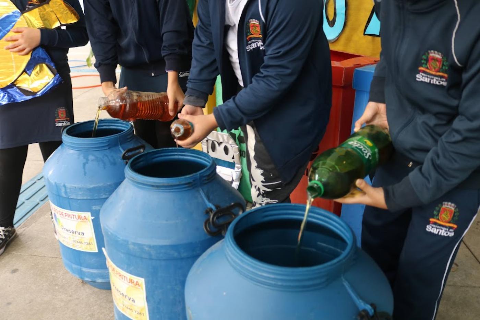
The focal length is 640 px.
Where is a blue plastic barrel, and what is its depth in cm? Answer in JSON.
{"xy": [284, 276], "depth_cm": 116.8}
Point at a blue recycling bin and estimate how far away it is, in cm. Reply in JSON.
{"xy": [358, 110], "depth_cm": 184.4}
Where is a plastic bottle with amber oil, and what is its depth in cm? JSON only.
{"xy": [136, 105], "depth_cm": 196.1}
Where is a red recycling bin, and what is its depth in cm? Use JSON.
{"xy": [336, 119], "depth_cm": 194.0}
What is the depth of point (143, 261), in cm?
141.7
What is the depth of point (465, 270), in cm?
192.6
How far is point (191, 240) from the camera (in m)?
1.406
